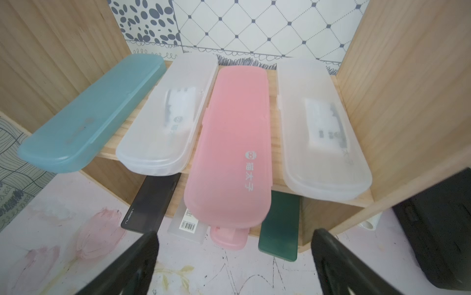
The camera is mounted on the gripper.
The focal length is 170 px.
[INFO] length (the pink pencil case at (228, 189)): 305 millimetres
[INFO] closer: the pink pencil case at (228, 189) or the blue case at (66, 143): The pink pencil case
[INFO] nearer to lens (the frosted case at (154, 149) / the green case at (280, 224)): The frosted case
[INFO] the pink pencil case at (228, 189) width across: 78 millimetres
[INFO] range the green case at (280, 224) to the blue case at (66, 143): 337 millimetres
